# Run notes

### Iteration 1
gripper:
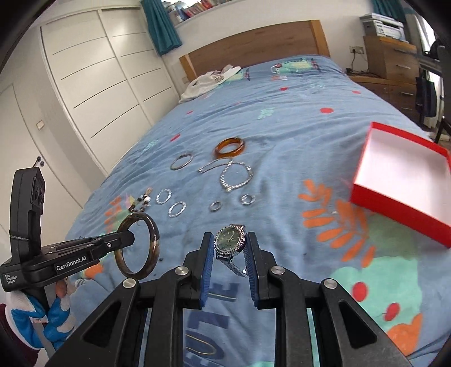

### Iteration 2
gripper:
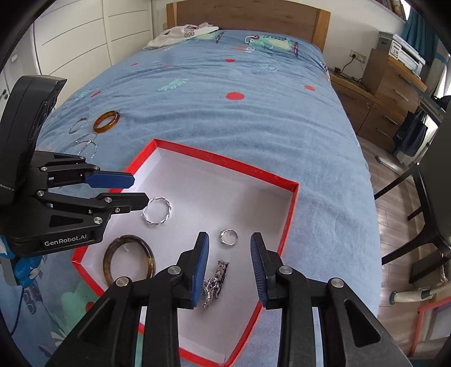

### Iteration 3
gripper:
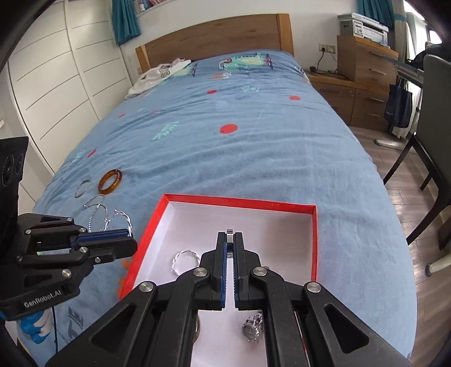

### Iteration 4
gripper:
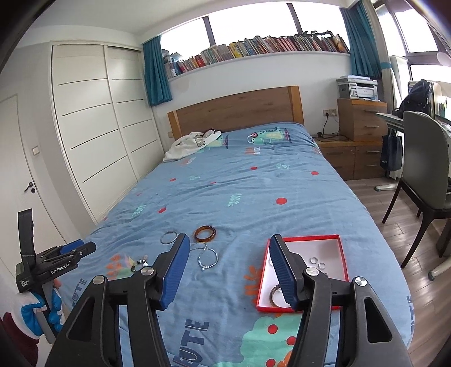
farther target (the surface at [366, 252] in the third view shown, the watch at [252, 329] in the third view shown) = the surface at [366, 252] in the third view shown
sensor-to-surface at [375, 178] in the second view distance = 0.923 metres
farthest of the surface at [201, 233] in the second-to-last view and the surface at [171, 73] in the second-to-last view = the surface at [171, 73] in the second-to-last view
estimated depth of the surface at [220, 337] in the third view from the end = 0.128 metres
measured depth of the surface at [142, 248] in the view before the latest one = 0.198 metres
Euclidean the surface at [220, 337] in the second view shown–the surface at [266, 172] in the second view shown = 0.184 metres
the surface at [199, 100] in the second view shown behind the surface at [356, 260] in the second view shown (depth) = 0.189 metres
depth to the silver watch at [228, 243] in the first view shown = 0.110 metres
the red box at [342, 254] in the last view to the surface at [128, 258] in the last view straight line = 0.702 metres
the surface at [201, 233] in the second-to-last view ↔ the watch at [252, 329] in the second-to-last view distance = 0.139 metres
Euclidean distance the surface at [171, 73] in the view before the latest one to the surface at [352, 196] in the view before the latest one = 1.446 metres
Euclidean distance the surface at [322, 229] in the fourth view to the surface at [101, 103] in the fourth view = 1.925 metres
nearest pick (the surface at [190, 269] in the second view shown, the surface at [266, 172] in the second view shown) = the surface at [190, 269] in the second view shown
